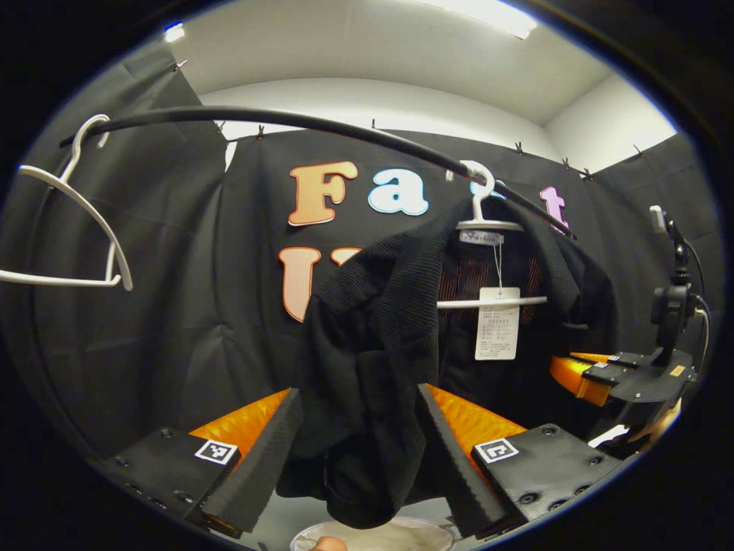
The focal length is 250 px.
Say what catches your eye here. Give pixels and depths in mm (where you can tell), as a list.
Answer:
- black rail (298, 122): 172 mm
- empty white hanger (76, 222)
- stand (673, 306)
- paper tag (497, 323): 237 mm
- black ribbed knit garment (367, 337): 260 mm

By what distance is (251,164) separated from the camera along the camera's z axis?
96.9cm

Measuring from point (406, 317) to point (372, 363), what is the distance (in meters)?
0.070

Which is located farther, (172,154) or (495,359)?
(172,154)

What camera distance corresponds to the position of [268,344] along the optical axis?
2.805 feet

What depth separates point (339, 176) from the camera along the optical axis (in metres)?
0.931

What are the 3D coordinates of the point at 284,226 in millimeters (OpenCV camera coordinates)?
(-316, -216, 881)

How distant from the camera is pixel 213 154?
0.827 meters

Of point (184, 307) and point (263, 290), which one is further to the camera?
point (263, 290)

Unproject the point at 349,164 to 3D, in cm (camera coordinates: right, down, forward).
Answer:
(-7.3, -53.8, 94.9)

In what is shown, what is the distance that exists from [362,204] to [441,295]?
70.9cm

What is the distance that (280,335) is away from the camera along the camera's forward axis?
0.839 m

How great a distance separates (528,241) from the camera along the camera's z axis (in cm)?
23.6

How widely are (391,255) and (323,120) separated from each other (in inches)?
6.78

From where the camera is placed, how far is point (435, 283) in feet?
0.735

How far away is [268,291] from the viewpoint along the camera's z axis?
2.880ft

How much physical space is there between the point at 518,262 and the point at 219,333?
3.112 ft

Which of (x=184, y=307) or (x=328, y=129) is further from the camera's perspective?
(x=184, y=307)
